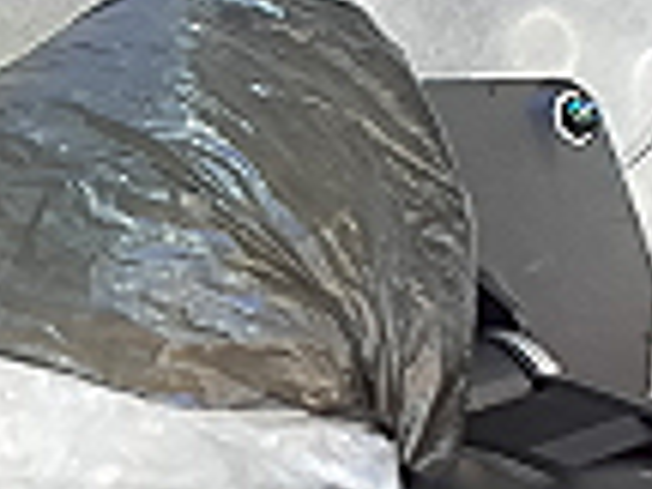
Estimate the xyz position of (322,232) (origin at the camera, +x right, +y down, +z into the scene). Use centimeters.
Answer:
(-0.1, -0.3, 14.4)

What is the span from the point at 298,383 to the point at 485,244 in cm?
43.4

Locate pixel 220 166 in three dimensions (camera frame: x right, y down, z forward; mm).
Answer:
(-29, -21, 146)

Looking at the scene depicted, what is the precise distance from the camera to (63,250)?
0.414 ft

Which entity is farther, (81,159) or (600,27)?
(600,27)

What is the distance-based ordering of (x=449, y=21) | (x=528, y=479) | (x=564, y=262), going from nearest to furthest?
(x=528, y=479)
(x=564, y=262)
(x=449, y=21)

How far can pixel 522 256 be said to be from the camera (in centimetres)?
54.7

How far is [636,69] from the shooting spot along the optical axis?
3.703ft

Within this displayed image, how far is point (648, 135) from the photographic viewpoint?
3.629 feet

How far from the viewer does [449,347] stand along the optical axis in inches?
5.92

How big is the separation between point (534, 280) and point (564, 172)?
0.131 metres

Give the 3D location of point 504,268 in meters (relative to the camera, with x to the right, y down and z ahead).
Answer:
(0.164, 0.022, 0.532)

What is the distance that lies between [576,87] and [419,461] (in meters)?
0.568

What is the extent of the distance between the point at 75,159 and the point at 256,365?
0.075m

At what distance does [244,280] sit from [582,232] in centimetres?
54.0

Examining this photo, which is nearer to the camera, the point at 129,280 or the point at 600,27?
the point at 129,280

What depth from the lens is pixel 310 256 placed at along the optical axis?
13.8cm

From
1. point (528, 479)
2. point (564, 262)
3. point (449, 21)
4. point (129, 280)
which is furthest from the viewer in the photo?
point (449, 21)

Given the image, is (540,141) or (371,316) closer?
(371,316)

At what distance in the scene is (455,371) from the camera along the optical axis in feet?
0.494

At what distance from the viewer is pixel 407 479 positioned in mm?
133

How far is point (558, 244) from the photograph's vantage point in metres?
0.572
